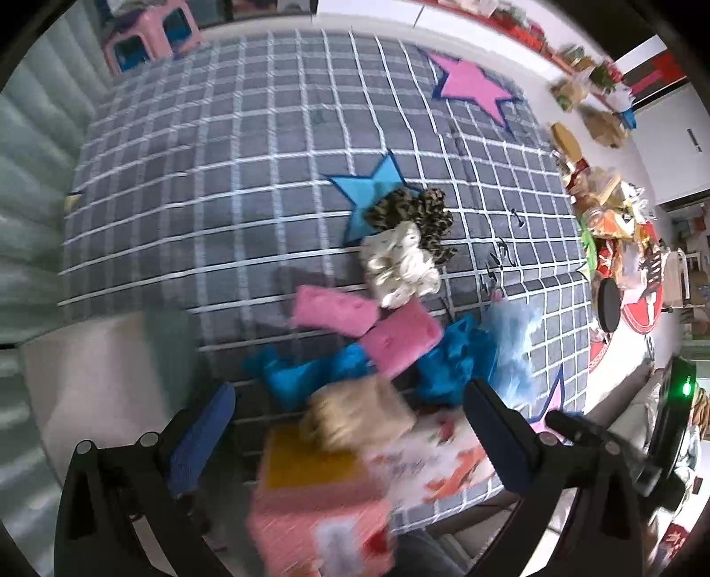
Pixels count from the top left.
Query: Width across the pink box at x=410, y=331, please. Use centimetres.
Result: 4.5
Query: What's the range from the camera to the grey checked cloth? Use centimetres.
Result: 23.9
